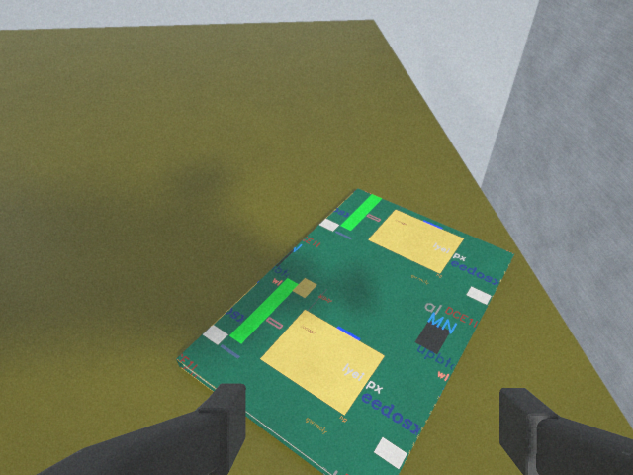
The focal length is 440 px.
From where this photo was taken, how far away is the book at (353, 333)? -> Measured from the camera, the book at (353, 333) is 0.329 m away.
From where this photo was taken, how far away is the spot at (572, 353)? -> Measured from the camera, the spot at (572, 353) is 0.326 m away.
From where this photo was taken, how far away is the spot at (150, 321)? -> Measured from the camera, the spot at (150, 321) is 0.354 m away.
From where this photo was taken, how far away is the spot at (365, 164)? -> Measured from the camera, the spot at (365, 164) is 0.508 m away.
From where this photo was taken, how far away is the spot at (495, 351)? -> Measured from the camera, the spot at (495, 351) is 0.329 m away.
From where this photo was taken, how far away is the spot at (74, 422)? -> Measured from the camera, the spot at (74, 422) is 0.297 m away.
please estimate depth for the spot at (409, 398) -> The spot at (409, 398) lies at roughly 0.292 m from the camera.
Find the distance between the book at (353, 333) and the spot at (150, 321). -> A string stretched from the book at (353, 333) to the spot at (150, 321) would measure 0.161 m.
